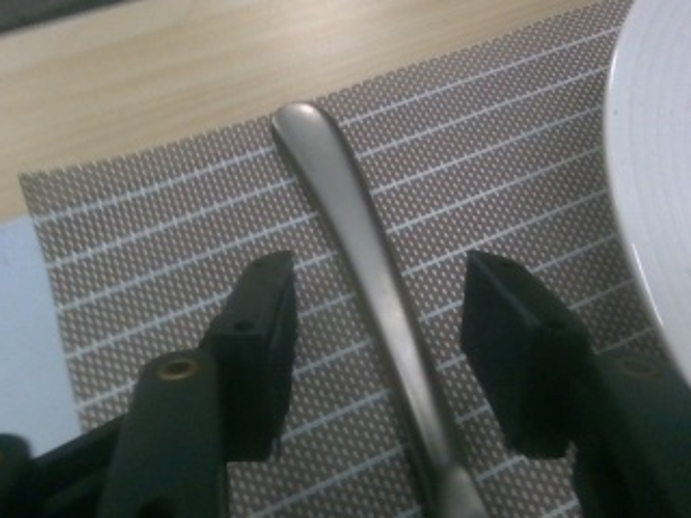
Operator: At which pixel can you see the striped mat, and how far away, in m?
Robot: (x=145, y=249), 0.123 meters
Operator: Would you say the metal handle at (x=368, y=253) sits under 0.08 meters away from the camera?
Robot: no
